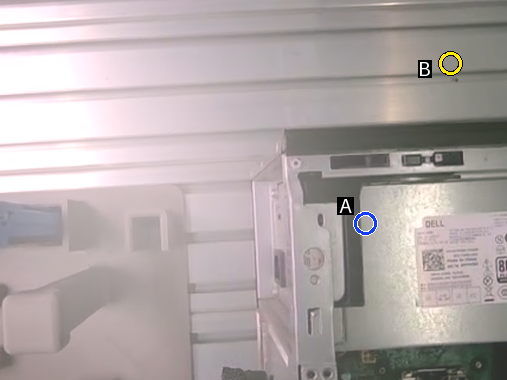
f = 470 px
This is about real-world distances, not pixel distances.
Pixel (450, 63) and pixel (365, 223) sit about 0.242m from each other.
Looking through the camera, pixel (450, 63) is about 0.398m away.
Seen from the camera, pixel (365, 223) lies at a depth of 0.219m.
